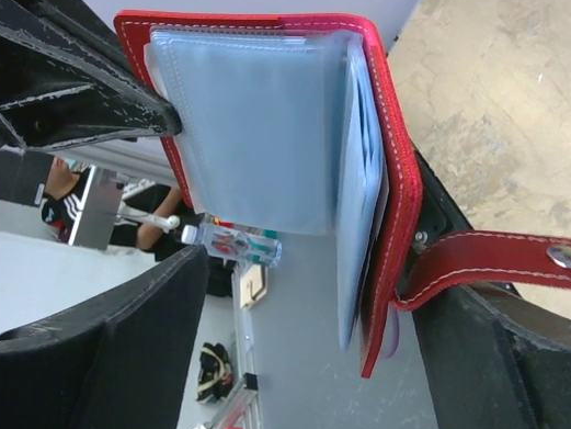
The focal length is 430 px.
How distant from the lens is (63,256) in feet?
9.270

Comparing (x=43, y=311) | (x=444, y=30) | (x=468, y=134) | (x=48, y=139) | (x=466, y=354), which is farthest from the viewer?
(x=43, y=311)

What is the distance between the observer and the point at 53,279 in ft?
8.824

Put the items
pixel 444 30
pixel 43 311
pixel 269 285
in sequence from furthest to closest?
1. pixel 43 311
2. pixel 269 285
3. pixel 444 30

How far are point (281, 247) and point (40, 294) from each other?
2.286 metres

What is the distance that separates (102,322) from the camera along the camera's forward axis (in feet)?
0.269

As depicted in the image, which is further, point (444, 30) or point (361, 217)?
point (444, 30)

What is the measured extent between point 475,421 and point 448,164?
16.45 inches

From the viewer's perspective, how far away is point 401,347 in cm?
46.1

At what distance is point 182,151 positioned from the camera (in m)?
0.178

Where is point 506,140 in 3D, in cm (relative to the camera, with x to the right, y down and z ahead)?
(21.3, -7.0, 40.0)

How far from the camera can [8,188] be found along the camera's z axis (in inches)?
43.17

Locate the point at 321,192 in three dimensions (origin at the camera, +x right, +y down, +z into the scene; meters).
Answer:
(0.015, -0.009, 0.172)

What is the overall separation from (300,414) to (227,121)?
563mm

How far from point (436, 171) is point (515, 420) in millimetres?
442

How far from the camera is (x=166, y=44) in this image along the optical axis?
0.457 feet

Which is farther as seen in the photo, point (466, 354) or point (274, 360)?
point (274, 360)

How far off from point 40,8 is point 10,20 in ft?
0.042

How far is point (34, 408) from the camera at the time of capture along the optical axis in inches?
2.40

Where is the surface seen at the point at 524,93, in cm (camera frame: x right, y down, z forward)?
(22.7, -11.4, 39.2)

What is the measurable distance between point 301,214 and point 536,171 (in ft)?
0.915

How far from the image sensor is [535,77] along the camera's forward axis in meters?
0.385

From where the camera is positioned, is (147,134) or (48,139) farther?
(48,139)
